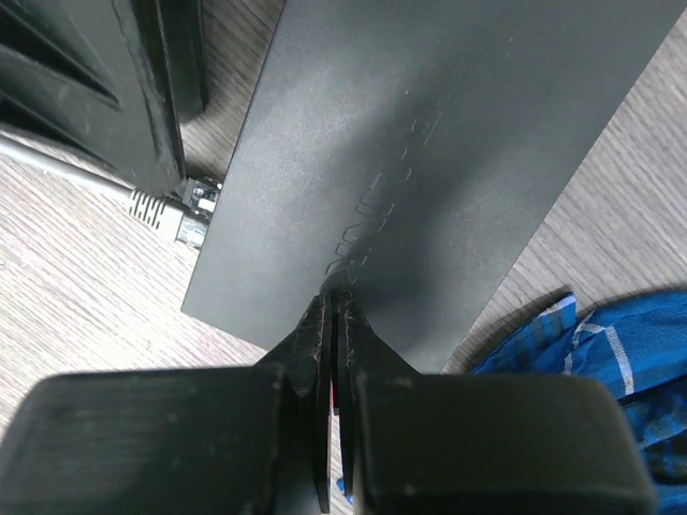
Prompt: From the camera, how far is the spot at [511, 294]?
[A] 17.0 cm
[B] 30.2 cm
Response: [A]

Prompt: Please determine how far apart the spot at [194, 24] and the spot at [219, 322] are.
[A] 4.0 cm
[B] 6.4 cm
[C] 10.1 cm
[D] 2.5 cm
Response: [C]

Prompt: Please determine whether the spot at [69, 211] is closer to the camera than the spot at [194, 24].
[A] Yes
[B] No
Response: [B]

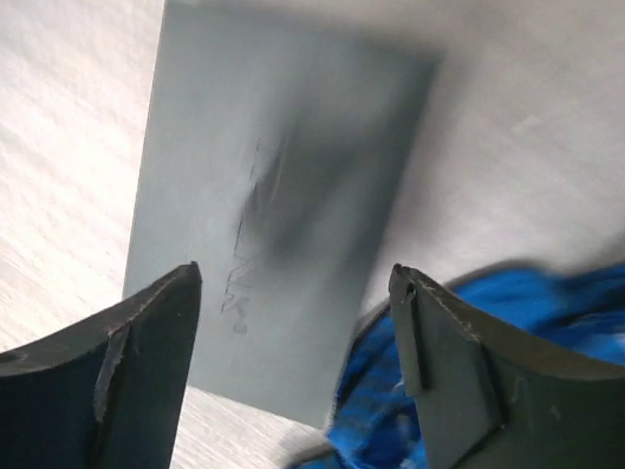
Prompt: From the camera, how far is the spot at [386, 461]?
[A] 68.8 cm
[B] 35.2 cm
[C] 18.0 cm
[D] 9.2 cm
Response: [C]

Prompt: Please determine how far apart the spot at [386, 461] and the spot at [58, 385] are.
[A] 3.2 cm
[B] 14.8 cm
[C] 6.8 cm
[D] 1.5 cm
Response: [B]

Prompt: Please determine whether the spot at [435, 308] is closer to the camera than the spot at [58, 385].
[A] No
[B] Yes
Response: [A]

